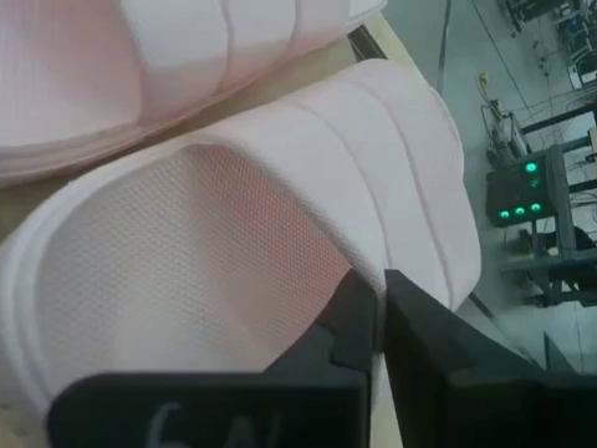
what depth is the spot at (537, 189) at
Answer in feet. Roughly is fine. -> roughly 11 feet
Estimate depth: the spot at (591, 54). Answer in feet. Roughly is fine. -> roughly 14 feet
Depth reading at the spot at (530, 56), in feet? Roughly is fine. -> roughly 15 feet
Along the viewing direction, how far away is the spot at (567, 213), in feet? Roughly is fine. -> roughly 10 feet
Tell me the distance from the camera to the spot at (585, 65). Answer in feet. Roughly is fine. -> roughly 14 feet
